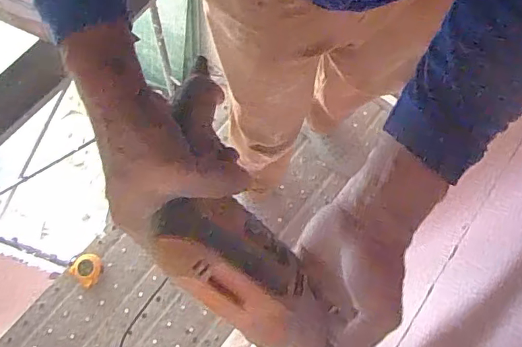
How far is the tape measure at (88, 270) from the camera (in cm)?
120.3
